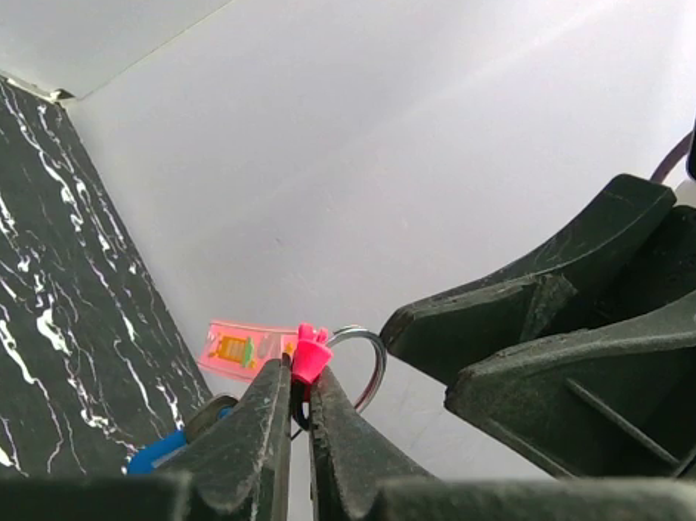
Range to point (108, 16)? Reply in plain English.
Roughly 663 mm from the viewpoint.
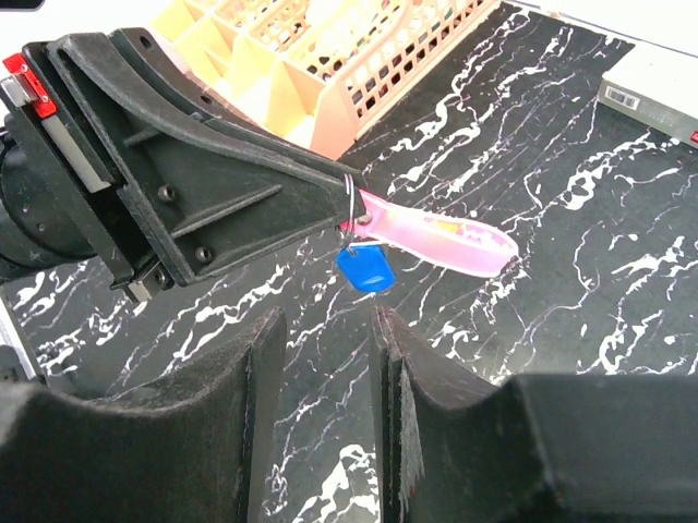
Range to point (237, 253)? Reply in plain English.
Roughly 188 mm from the viewpoint.
